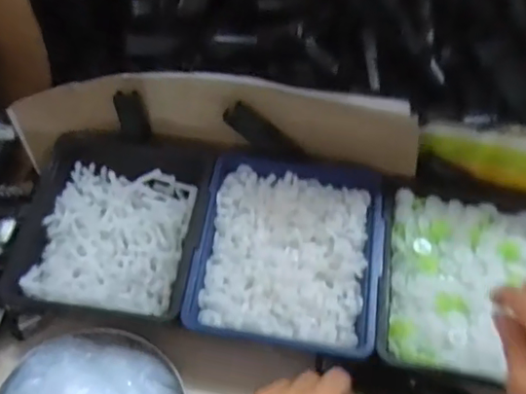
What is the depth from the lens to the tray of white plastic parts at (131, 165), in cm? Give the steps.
Opposite edges: (115, 132), (71, 311)
Actual size across the view ≈ 15.8 cm
Size in the image = √((115 − 71)² + (311 − 132)²) = 184 px
Focal length ≈ 570 px
Depth = focal length × actual size / size in the image = 570 × 15.8 / 184 = 48.9 cm
